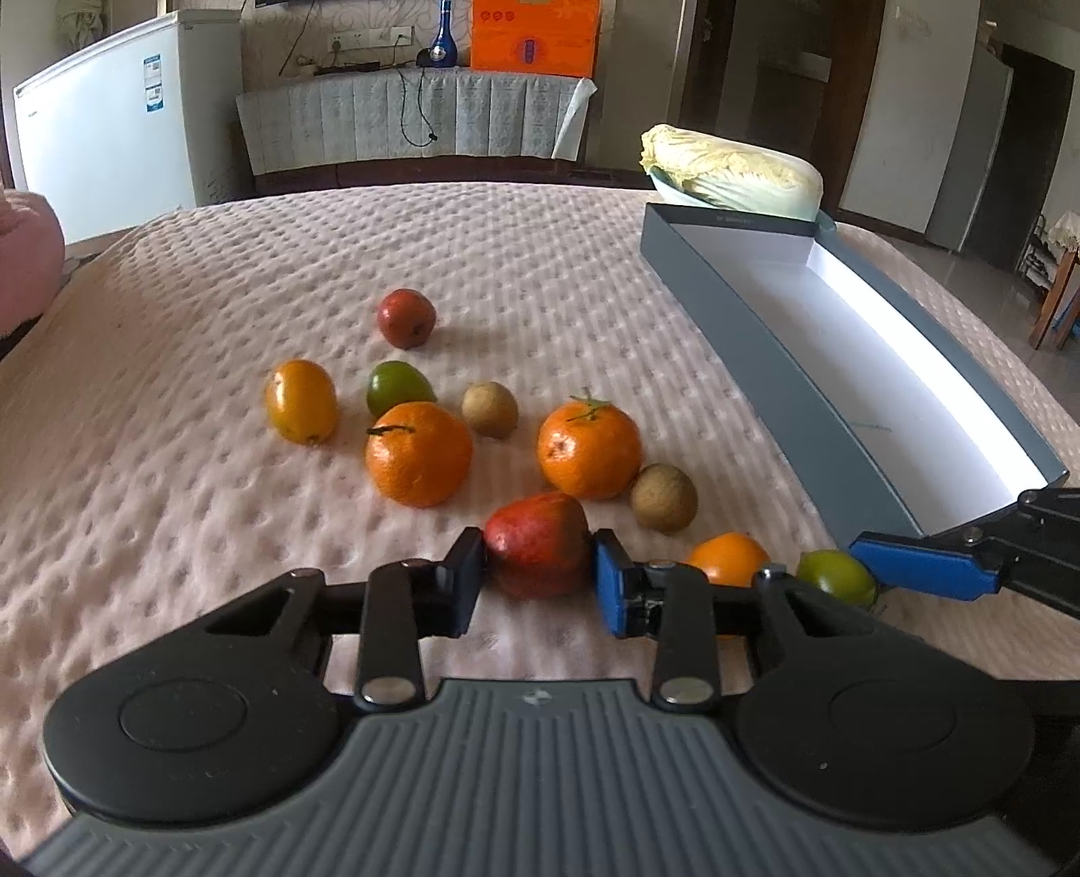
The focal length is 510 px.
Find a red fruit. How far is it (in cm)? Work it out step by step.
Pixel: (538, 540)
Opposite edges: (489, 556), (590, 537)
Size in pixels = √((590 - 489)² + (556 - 537)²) = 103 px
Actual size ≈ 3.0 cm
Depth = focal length × actual size / size in pixels = 510 × 3.0 / 103 = 14.9 cm
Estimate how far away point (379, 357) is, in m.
0.256
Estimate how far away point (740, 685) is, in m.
0.134
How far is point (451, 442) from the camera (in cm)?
18.2
